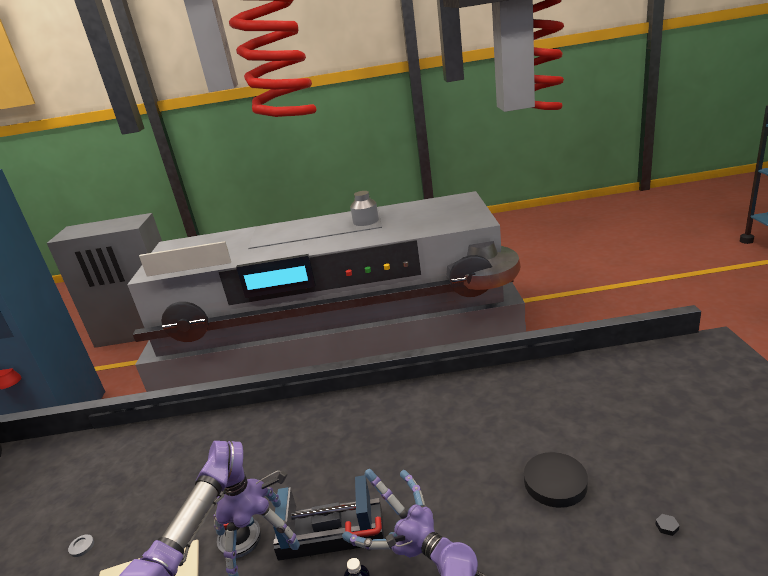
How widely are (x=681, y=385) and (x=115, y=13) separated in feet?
17.215

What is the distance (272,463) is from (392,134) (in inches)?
169.86

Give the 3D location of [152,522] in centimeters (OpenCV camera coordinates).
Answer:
(-72.2, 73.1, 175.6)

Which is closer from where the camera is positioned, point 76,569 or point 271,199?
point 76,569

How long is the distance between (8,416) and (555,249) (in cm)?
422.9

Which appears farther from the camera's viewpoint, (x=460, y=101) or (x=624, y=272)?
(x=460, y=101)

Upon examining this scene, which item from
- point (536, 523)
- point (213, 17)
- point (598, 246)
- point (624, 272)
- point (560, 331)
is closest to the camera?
point (536, 523)

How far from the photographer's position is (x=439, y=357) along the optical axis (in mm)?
2180

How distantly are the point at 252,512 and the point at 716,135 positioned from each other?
20.561 feet

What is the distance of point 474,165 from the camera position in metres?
5.834

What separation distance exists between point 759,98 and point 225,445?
21.331 feet

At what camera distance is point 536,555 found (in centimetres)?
147.1

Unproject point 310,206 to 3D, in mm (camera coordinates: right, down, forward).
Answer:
(-772, -856, 5914)

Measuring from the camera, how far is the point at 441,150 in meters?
5.740

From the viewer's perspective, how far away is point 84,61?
5.170 metres

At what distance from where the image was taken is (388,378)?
2.191m

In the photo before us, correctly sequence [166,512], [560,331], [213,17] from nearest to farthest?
[166,512] < [560,331] < [213,17]

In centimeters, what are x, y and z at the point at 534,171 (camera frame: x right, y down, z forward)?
(157.9, -122.2, 590.8)

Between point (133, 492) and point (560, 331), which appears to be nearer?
point (133, 492)

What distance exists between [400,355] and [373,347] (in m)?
1.599

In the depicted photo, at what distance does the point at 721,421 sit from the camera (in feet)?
5.868

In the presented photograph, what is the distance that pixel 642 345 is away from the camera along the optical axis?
7.190 feet

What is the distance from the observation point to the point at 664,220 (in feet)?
17.271
